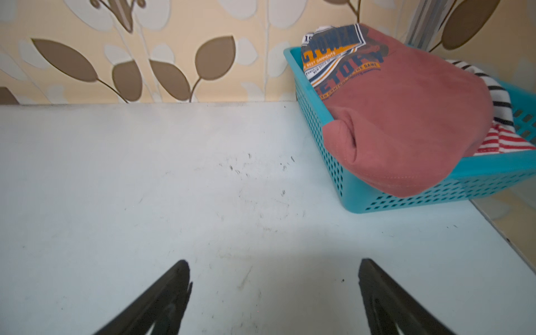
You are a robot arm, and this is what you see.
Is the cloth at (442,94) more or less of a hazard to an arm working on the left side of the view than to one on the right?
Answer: less
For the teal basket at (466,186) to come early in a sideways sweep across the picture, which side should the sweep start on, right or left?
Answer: right
